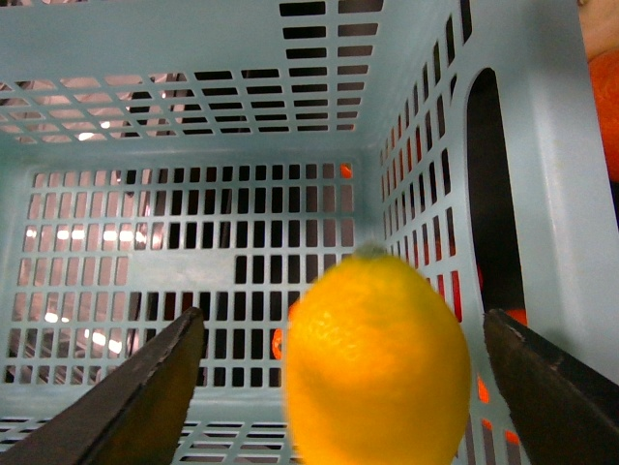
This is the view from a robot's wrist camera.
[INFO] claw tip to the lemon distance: 14 mm
